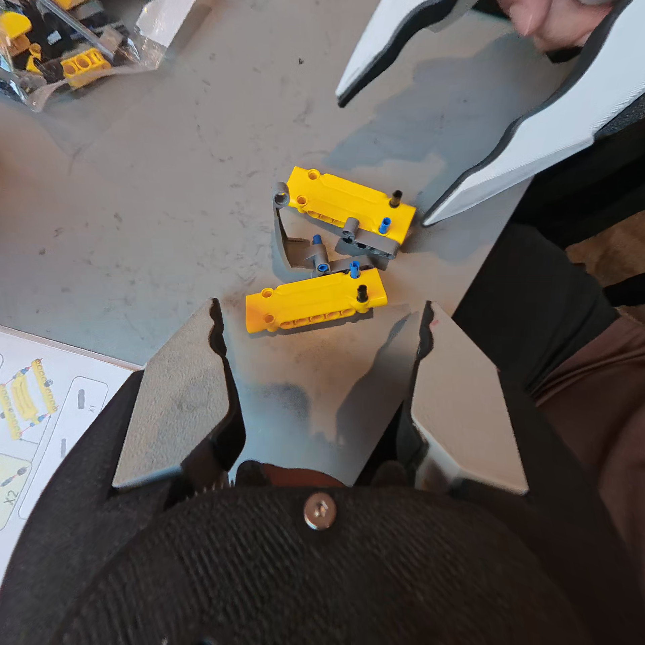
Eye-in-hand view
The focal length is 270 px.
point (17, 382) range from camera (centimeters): 13.9
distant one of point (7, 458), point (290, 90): point (290, 90)
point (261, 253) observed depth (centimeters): 15.6
